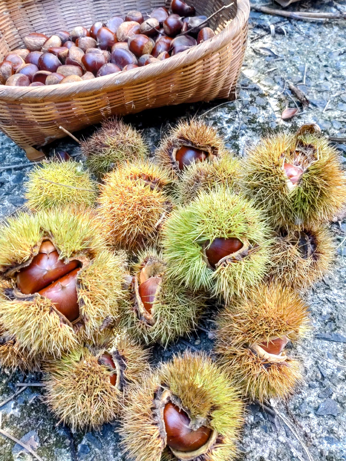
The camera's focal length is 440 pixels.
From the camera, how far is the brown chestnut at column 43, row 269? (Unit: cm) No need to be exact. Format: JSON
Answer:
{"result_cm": 20}
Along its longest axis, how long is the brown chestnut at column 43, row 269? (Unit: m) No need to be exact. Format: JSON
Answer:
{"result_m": 0.03}
